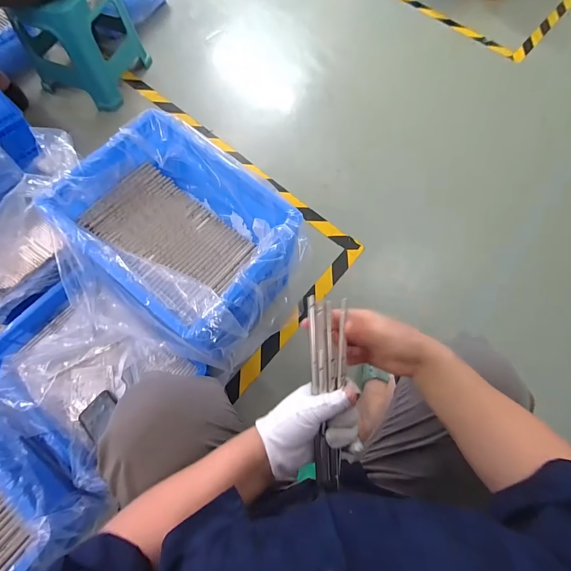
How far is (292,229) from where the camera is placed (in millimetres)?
612

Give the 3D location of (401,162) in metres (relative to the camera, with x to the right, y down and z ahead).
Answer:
(0.413, -0.438, 1.166)

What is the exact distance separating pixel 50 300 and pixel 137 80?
868mm

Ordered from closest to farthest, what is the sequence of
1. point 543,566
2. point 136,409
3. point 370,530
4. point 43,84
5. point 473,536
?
point 543,566, point 473,536, point 370,530, point 136,409, point 43,84

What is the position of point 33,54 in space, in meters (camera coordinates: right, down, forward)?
(-0.808, -0.741, 1.052)

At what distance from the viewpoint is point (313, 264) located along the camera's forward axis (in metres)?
0.919

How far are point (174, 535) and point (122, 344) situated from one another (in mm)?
556

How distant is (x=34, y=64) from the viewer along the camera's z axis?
1074 mm

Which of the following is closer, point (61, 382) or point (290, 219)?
point (290, 219)

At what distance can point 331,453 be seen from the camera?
0.348 meters

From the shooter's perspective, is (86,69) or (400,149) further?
(400,149)

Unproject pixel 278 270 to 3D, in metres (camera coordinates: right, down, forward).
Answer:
(-0.013, -0.027, 0.594)

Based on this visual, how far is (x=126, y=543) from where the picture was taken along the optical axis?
0.290 metres

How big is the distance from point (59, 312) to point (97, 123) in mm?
788

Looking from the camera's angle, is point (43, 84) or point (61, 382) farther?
point (43, 84)

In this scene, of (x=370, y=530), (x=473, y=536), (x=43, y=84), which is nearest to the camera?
(x=473, y=536)

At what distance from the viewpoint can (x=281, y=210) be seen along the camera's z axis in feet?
2.051

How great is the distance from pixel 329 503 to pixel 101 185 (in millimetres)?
698

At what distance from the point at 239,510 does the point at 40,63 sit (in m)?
1.456

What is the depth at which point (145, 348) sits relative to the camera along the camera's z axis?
2.311 feet

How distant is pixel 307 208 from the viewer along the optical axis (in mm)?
1009

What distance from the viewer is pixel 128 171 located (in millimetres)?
720

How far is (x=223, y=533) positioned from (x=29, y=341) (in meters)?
0.747
